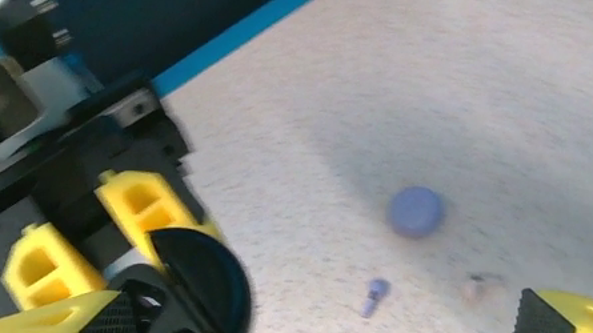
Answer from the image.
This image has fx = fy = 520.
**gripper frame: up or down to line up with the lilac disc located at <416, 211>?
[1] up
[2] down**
[2]

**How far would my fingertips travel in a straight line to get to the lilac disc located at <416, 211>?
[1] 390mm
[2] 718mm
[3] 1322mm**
[1]

